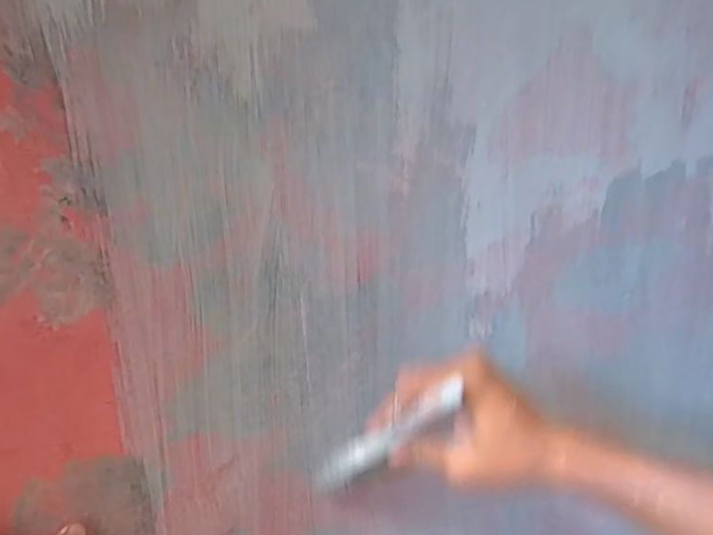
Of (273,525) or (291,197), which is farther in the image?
(273,525)

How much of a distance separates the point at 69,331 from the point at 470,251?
332mm

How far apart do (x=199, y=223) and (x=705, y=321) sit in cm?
67.8

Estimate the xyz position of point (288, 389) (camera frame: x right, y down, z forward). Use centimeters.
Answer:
(-5.6, 9.9, 43.1)

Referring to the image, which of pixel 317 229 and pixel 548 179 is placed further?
pixel 548 179

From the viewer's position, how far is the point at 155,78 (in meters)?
0.339

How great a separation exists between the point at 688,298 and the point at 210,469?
608 millimetres

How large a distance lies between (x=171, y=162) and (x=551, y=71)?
0.349 metres

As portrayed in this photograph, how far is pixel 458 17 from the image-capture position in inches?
16.96

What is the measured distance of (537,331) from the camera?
56.1 centimetres

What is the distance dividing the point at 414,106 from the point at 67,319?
0.976ft

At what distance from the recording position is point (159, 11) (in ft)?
1.092

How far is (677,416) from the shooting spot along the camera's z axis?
0.723 m

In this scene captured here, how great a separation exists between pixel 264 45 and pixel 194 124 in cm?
7.3

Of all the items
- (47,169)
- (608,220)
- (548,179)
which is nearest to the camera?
(47,169)

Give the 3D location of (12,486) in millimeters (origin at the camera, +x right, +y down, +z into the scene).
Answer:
(-231, 147, 352)

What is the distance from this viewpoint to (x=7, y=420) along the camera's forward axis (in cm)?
34.0

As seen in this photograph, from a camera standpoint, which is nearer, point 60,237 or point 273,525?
point 60,237

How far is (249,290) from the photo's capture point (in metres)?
0.397

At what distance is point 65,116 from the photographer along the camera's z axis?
0.321 meters

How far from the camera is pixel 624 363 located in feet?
2.107

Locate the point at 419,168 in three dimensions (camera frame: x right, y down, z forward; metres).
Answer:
(0.052, -0.082, 0.444)

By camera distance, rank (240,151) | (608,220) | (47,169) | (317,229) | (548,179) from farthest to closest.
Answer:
(608,220) > (548,179) > (317,229) > (240,151) > (47,169)
